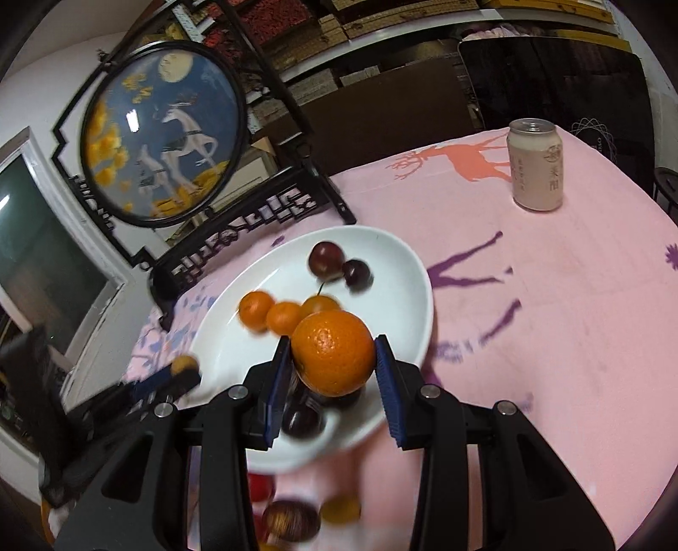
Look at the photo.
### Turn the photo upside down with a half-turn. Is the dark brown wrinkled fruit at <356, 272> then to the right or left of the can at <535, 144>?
right

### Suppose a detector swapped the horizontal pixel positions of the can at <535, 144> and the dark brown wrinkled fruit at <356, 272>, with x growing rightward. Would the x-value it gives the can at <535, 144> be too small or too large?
too small

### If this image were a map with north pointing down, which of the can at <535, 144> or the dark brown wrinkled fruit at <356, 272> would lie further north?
the dark brown wrinkled fruit

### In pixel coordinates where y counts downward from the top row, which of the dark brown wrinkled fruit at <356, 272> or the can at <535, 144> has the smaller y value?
the can

